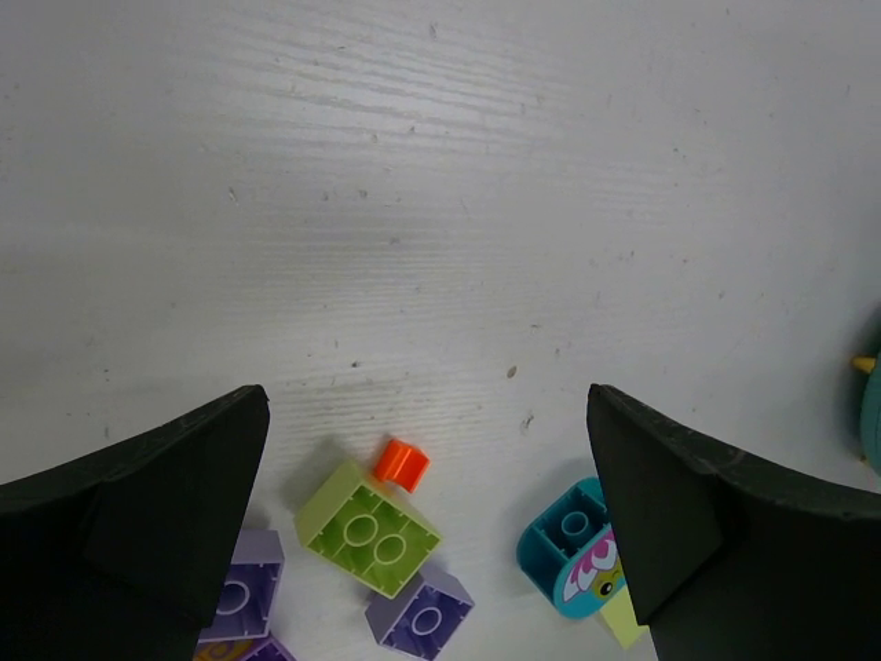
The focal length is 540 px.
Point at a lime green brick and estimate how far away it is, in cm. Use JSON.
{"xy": [369, 529], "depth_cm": 20.1}
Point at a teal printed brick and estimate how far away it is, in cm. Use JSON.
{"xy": [571, 544], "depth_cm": 24.9}
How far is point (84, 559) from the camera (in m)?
0.076
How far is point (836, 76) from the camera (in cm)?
27.5
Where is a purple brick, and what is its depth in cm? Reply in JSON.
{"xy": [420, 617], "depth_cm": 22.6}
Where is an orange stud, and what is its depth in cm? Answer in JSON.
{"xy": [401, 462], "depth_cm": 21.9}
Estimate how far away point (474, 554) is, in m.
0.251
